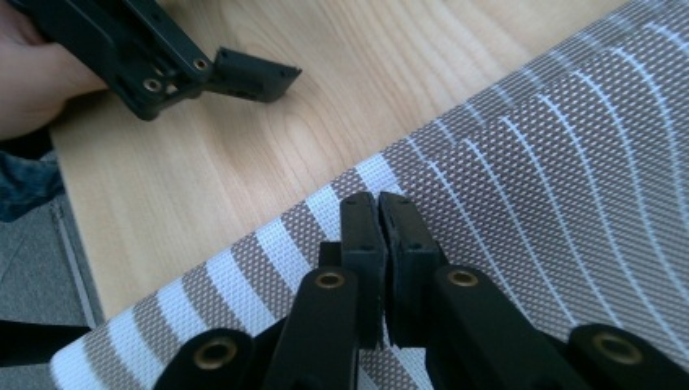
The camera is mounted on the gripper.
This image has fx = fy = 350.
How far into the scene is the spot at pixel (x=17, y=160), counting from the camera? Give it in mm. A rough figure will do.
Answer: 196
closest to cam between the spot at pixel (x=590, y=122) and the spot at pixel (x=501, y=34)?
Answer: spot at pixel (x=590, y=122)
Say the depth of the spot at pixel (x=498, y=78). Give it in mm. A rough figure will do.
Answer: 173
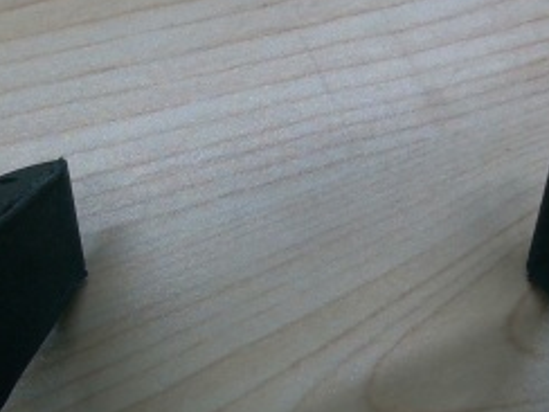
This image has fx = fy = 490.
How far into the scene is the spot at pixel (x=172, y=212), counting from the camera? Give it in mm. A rough figure will do.
Answer: 107
closest to cam between the spot at pixel (x=356, y=347) and the spot at pixel (x=374, y=16)?
Answer: spot at pixel (x=356, y=347)
Say the depth of the spot at pixel (x=37, y=156). Give it in mm. A rough figure will do.
Answer: 111
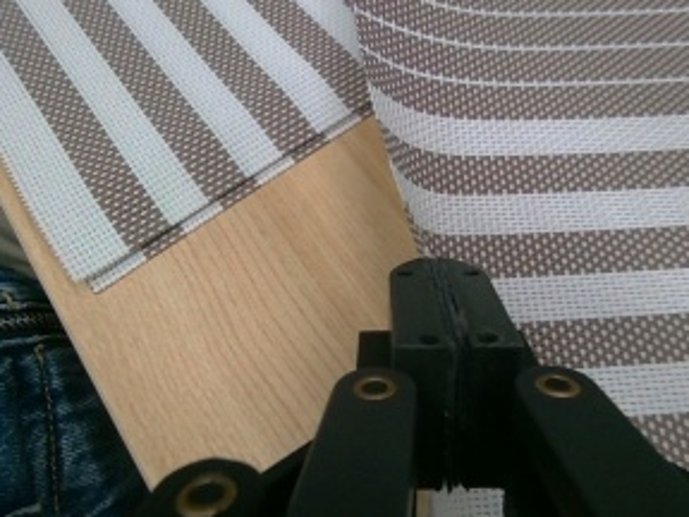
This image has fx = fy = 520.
How far into the scene is the spot at pixel (x=247, y=403), counting from the camera? Give it in mm. A rough figure will do.
Answer: 120
closest to cam between the spot at pixel (x=661, y=448) and the spot at pixel (x=209, y=491)?
Answer: spot at pixel (x=209, y=491)
Say the depth of the spot at pixel (x=80, y=388). Give it in mm. A rough figure will do.
Answer: 178
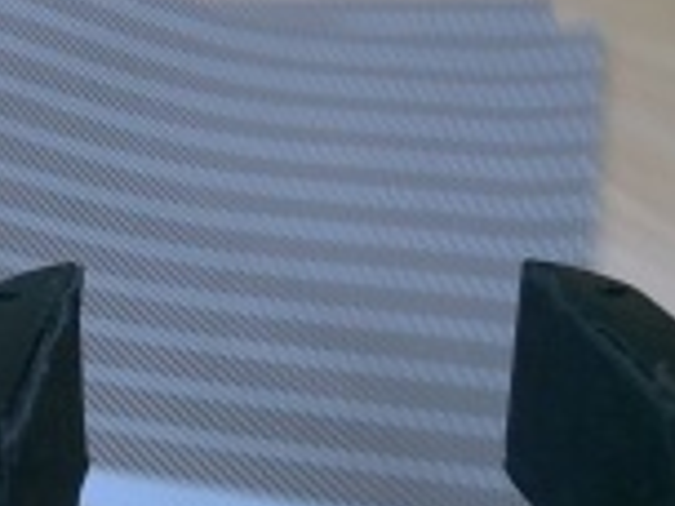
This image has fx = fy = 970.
How far into the scene is the spot at pixel (x=51, y=59), counting from the camera? Give it in mm. A rough figure will do.
Answer: 304
closest to cam between the spot at pixel (x=188, y=450) and the spot at pixel (x=623, y=135)?
Answer: spot at pixel (x=188, y=450)
Say the depth of the spot at pixel (x=295, y=383). Give it in mm. A rough figure will do.
Answer: 247
